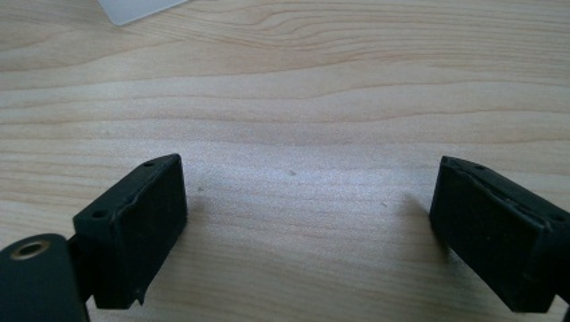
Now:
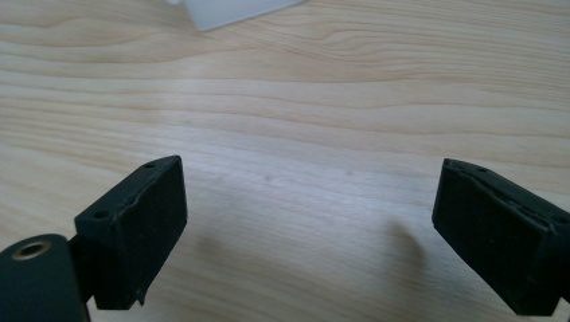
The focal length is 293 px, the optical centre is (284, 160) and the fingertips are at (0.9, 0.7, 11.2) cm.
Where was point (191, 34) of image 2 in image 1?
[107, 29]
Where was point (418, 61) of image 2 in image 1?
[363, 39]
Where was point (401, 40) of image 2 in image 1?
[343, 19]
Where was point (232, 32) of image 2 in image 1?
[155, 24]
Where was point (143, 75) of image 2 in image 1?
[52, 83]
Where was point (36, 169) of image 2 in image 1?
out of view
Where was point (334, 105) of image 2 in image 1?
[273, 97]
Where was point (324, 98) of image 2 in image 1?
[262, 91]
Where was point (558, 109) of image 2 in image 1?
[509, 80]
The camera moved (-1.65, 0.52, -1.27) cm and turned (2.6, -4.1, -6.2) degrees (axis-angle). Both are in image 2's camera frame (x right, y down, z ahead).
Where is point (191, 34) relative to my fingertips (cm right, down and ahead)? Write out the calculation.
In image 1: (107, 29)
Lens distortion: small
Corrected for the turn = (107, 29) rotated by (-2.6, 4.1, 6.2) degrees = (151, 33)
Parallax in x = 151 - 191 = -40 px
Pixels from centre = 151 - 284 = -133 px
Depth = (focal length * move right - pixels from centre * move ahead) / parallax = (293 * (-1.65) - (-133) * (-1.27)) / (-40) = (-483.45 - 168.91) / (-40) = -652.36 / (-40) = 16.3 cm
Right of the camera = (x - centre x) * depth / focal length = (191 - 284) * 16.3 / 293 = -5.2 cm
Down from the camera = (y - centre y) * depth / focal length = (34 - 160) * 16.3 / 293 = -7.0 cm
From the fingertips = (right, down, depth) - fingertips = (-5.2, -7.0, 16.3) - (0.9, 0.7, 11.2) = (-6.1, -7.7, 5.1) cm
Is that point where the fingertips would close? no
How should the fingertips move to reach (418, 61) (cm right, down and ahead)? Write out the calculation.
In image 1: (363, 39)
Lens distortion: small
Corrected for the turn = (363, 39) rotated by (-2.6, 4.1, 6.2) degrees = (396, 62)
Parallax in x = 396 - 418 = -22 px
Pixels from centre = 396 - 284 = 112 px
Depth = (focal length * move right - pixels from centre * move ahead) / parallax = (293 * (-1.65) - 112 * (-1.27)) / (-22) = (-483.45 - (-142.24)) / (-22) = -341.21 / (-22) = 15.5 cm
Right of the camera = (x - centre x) * depth / focal length = (418 - 284) * 15.5 / 293 = 7.1 cm
Down from the camera = (y - centre y) * depth / focal length = (61 - 160) * 15.5 / 293 = -5.2 cm
From the fingertips = (right, down, depth) - fingertips = (7.1, -5.2, 15.5) - (0.9, 0.7, 11.2) = (6.2, -5.9, 4.3) cm
Is that point where the fingertips would close? no
